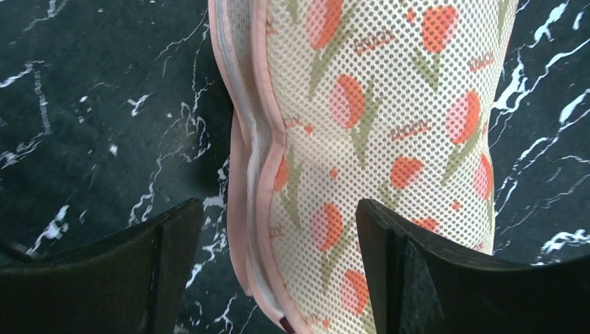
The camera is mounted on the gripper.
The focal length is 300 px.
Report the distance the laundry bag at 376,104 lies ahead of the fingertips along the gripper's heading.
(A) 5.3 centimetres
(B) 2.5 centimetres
A
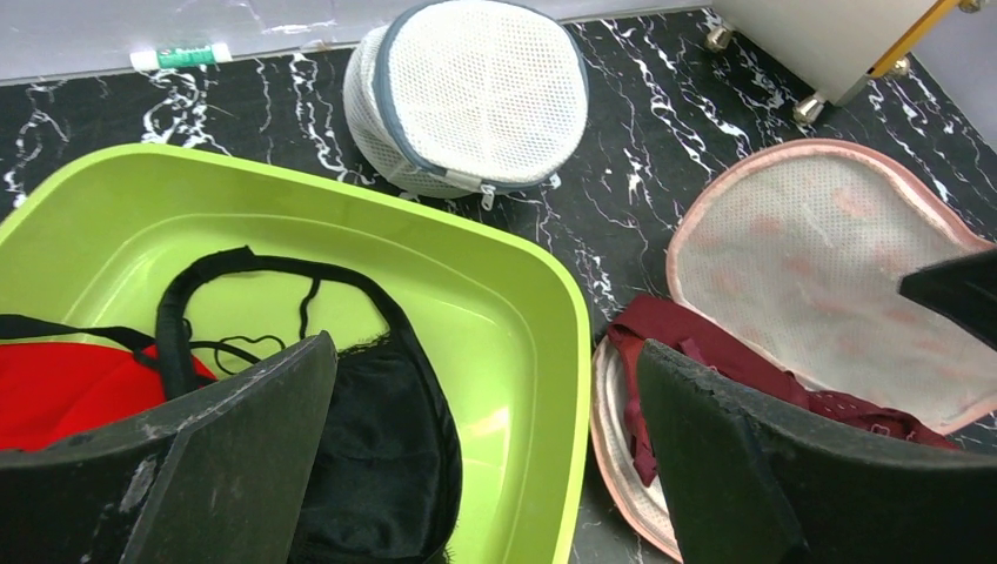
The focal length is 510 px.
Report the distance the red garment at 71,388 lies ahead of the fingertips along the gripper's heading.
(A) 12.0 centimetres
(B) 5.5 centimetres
B
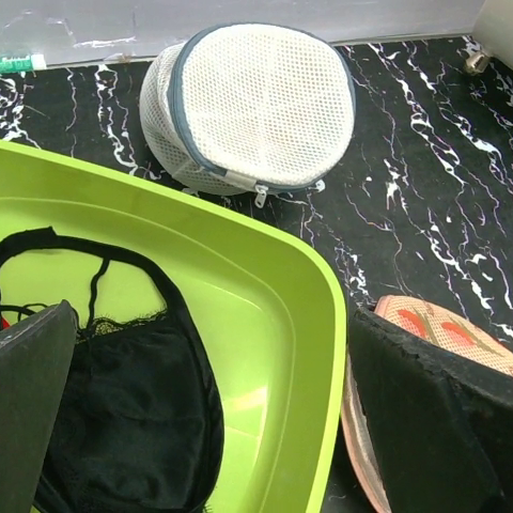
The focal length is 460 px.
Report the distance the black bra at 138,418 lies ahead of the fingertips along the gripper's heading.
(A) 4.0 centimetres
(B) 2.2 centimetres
A
